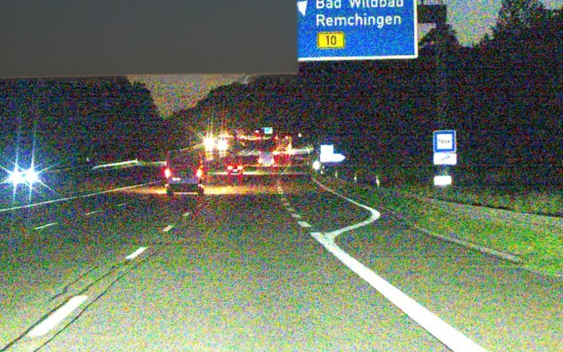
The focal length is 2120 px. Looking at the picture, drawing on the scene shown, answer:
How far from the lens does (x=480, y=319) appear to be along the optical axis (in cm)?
2123

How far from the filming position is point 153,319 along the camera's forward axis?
20.6 metres

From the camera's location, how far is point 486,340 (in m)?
18.5

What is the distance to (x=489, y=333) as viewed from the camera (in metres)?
19.6

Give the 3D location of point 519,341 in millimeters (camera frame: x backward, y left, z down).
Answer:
(-18802, -2111, 1451)

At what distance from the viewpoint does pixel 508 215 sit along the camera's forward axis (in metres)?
48.7

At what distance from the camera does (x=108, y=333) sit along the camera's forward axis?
61.6 ft

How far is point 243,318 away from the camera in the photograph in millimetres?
20870

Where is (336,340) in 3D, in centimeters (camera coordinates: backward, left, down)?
(-1832, -47, 141)

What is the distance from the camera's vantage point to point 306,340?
59.8ft

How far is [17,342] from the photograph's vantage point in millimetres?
17773
